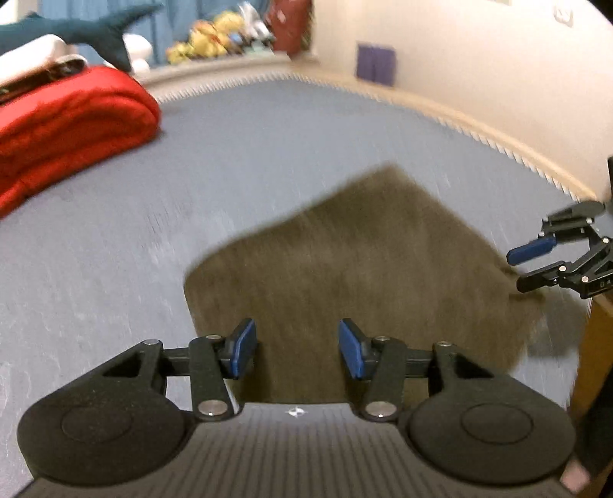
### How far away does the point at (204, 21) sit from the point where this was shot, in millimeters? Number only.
1294

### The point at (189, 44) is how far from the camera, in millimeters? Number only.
1148

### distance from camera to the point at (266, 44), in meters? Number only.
1.280

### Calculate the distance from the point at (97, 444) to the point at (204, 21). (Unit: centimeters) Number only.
209.6

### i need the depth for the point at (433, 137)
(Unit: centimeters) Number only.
71.6

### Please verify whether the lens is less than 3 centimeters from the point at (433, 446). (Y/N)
N

